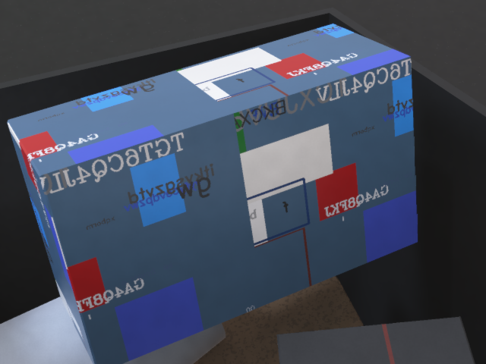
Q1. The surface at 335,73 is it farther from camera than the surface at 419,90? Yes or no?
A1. no

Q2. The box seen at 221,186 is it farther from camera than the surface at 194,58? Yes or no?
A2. no

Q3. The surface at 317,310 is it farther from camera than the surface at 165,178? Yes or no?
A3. yes

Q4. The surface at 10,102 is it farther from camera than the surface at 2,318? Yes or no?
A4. no

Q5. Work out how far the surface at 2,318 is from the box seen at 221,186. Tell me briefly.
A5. Approximately 0.238 m.

